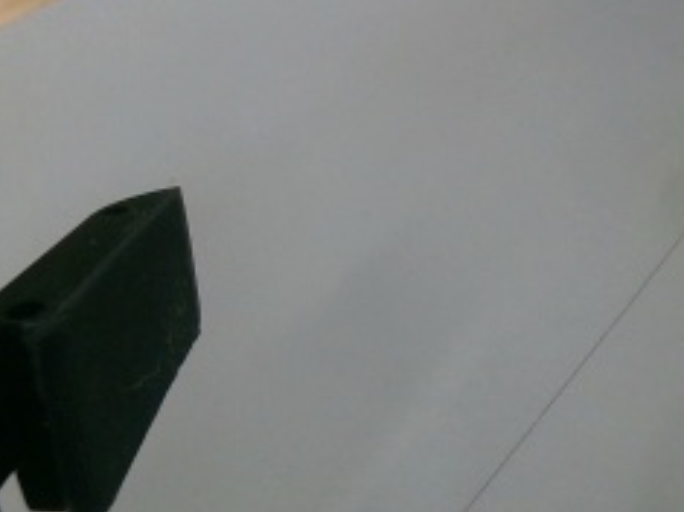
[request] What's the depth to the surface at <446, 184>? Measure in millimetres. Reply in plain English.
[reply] The surface at <446, 184> has a depth from the camera of 264 mm.
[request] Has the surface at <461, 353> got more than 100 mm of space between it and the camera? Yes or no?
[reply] Yes.
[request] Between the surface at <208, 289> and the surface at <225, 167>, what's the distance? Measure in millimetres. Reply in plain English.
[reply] As the crow flies, the surface at <208, 289> to the surface at <225, 167> is 58 mm.
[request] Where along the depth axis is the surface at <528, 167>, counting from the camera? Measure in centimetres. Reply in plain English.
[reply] The distance between the lens and the surface at <528, 167> is 27 cm.
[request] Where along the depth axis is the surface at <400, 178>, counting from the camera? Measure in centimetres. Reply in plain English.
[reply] The surface at <400, 178> has a depth from the camera of 27 cm.
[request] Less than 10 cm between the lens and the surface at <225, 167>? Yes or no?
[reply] No.
